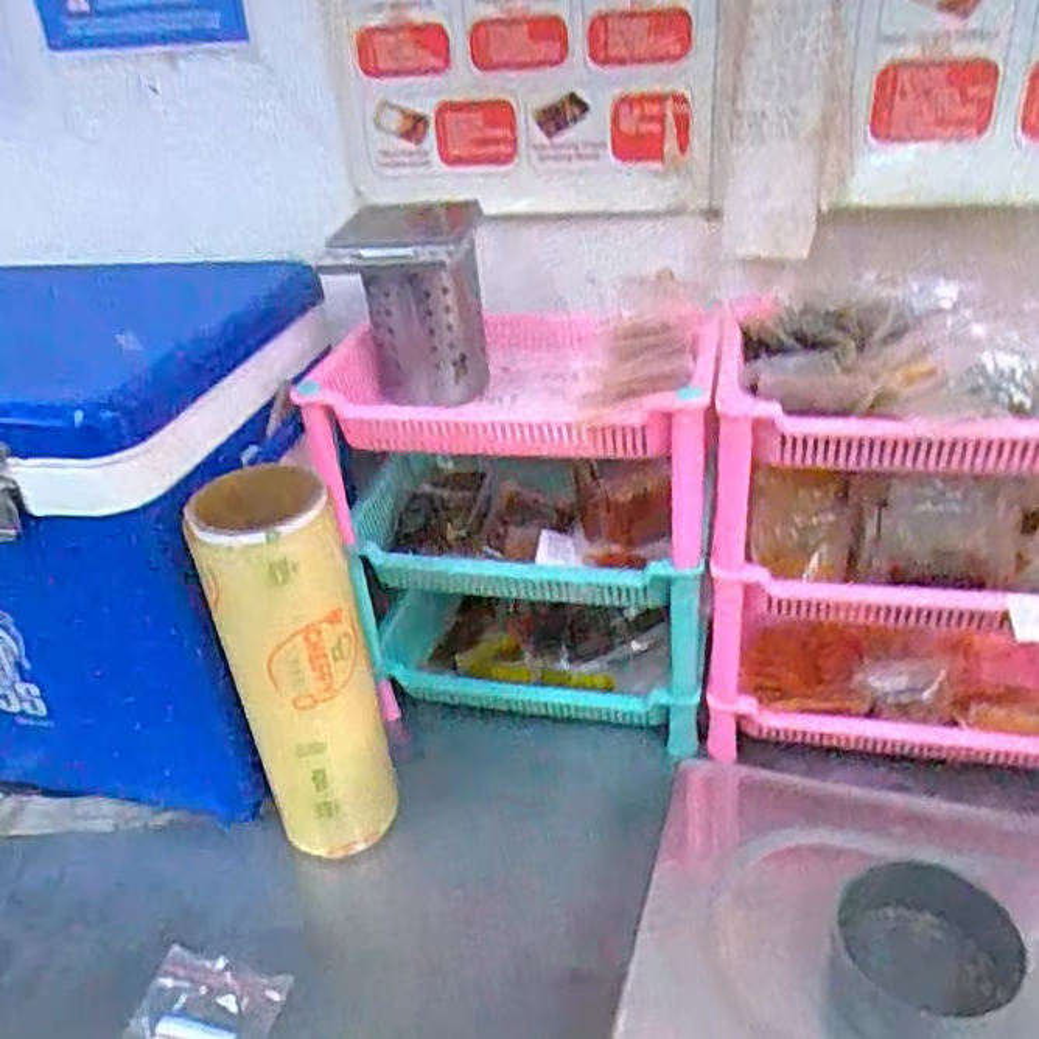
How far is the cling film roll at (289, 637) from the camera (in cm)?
63.6
